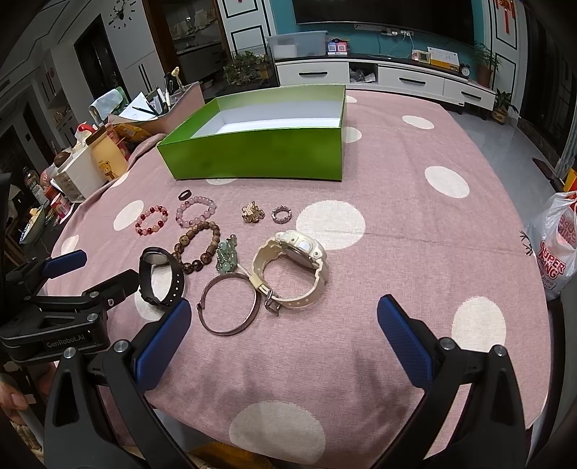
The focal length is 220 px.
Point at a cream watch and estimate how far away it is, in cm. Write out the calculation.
Pixel: (291, 243)
Opposite edges: (257, 289), (324, 250)
Size in pixels = √((324 − 257)² + (289 − 250)²) = 78 px
Actual size ≈ 6.2 cm
Depth = focal length × actual size / size in pixels = 220 × 6.2 / 78 = 17.5 cm
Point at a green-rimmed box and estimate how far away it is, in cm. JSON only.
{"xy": [285, 131], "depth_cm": 23.0}
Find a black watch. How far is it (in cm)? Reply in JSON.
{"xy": [153, 256], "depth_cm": 21.5}
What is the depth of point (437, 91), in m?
1.246
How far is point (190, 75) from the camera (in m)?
2.398
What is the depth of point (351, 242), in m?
0.212
